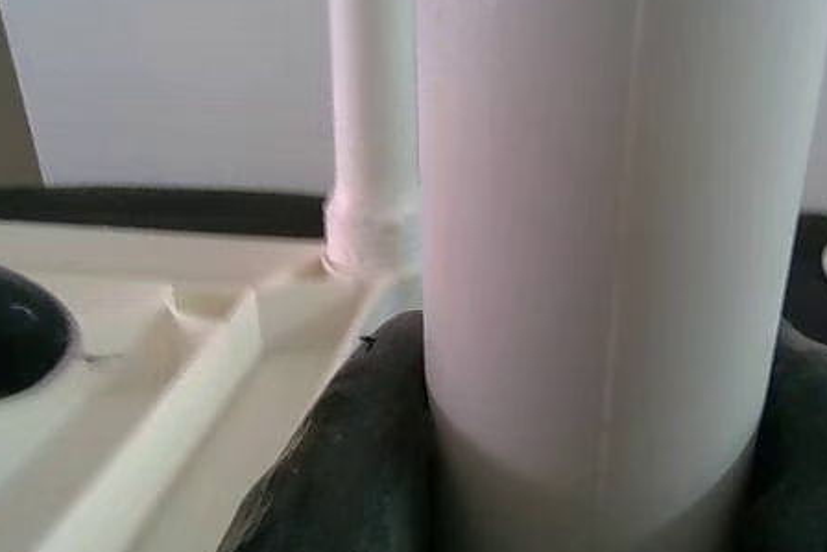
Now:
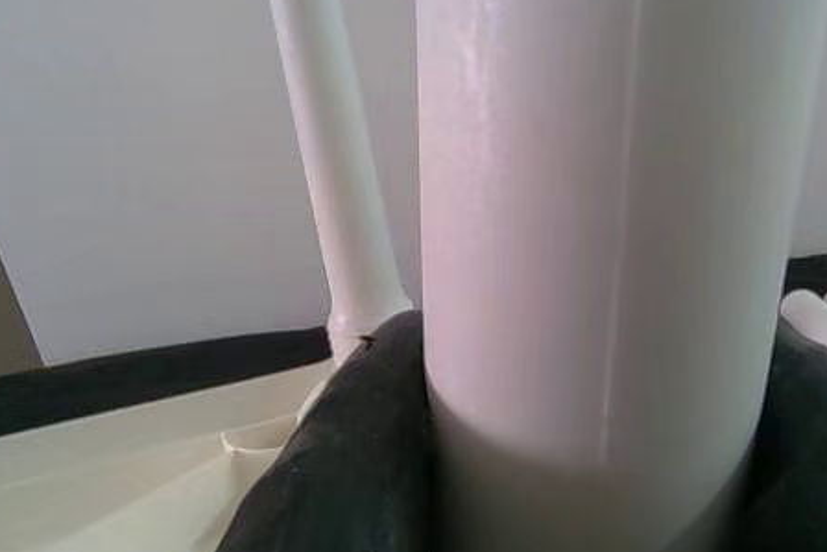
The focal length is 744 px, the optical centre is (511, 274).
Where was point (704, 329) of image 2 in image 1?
moved
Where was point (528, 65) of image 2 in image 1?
moved
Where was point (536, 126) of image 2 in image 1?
moved
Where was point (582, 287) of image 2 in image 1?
moved
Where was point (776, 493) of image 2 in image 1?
on the gripper
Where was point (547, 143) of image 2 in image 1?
moved
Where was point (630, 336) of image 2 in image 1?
moved
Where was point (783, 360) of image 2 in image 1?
on the gripper
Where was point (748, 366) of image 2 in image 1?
on the gripper
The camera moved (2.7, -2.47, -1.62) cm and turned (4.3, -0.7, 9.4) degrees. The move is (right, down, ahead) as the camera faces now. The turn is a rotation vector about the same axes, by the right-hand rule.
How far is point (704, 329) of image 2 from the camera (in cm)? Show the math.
Match in image 1: it moved, so can't triangulate
Depth by eye ~ 6.0 cm
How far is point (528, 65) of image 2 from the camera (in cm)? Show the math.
Match in image 1: it moved, so can't triangulate
Depth by eye ~ 5.8 cm
